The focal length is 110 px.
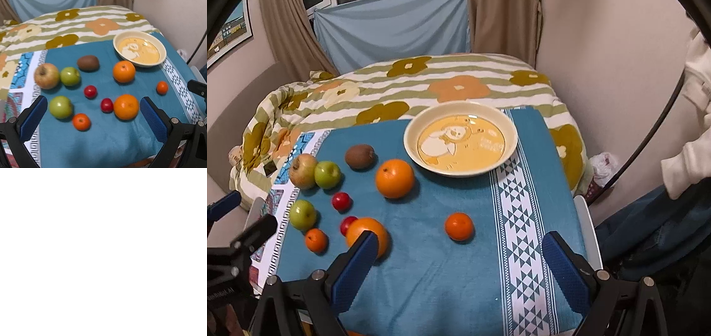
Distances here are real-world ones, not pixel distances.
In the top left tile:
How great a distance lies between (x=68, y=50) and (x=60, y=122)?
26.9cm

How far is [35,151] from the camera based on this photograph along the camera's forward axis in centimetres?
18.8

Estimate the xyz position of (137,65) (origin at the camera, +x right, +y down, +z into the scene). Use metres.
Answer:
(0.106, -0.053, 0.322)

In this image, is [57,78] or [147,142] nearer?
[147,142]

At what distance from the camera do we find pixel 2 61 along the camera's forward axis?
0.598 meters

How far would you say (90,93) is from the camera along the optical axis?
26.4 cm

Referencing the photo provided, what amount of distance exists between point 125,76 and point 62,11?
1.207 metres

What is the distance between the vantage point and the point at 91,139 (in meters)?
0.222

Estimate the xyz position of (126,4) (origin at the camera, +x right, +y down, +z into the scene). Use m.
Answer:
(0.363, -1.124, 1.251)

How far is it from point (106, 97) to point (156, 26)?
112.8 centimetres

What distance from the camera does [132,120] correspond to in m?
0.249

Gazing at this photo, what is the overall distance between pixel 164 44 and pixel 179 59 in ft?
0.321

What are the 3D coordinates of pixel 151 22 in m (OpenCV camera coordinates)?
(0.583, -0.679, 1.036)

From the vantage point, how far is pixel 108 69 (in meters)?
0.333

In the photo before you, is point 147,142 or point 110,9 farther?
point 110,9

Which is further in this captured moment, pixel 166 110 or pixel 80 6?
pixel 80 6

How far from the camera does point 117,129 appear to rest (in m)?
0.236

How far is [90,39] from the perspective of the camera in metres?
0.723

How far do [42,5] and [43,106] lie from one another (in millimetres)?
1644

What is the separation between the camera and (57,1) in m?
1.091

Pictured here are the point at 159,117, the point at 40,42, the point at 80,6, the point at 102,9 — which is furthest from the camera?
the point at 80,6

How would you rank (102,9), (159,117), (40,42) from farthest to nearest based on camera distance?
(102,9), (40,42), (159,117)
